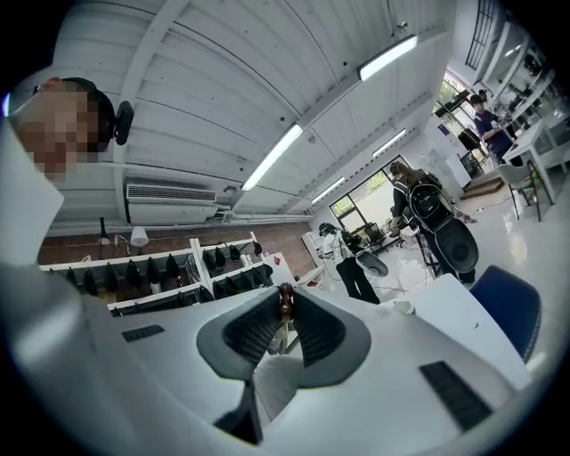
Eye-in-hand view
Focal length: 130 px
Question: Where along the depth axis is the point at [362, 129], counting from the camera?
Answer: Somewhere near 8.4 feet.

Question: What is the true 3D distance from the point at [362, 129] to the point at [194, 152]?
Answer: The distance is about 11.3 feet.

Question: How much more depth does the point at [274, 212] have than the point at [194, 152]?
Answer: 10.4 feet, approximately.

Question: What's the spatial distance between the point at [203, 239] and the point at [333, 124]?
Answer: The distance is about 10.9 feet.

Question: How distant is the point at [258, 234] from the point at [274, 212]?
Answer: That's roughly 4.2 feet.

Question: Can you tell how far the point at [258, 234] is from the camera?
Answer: About 11.9 feet.

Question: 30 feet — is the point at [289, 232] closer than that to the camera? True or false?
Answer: True

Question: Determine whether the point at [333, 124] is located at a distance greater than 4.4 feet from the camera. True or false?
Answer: True

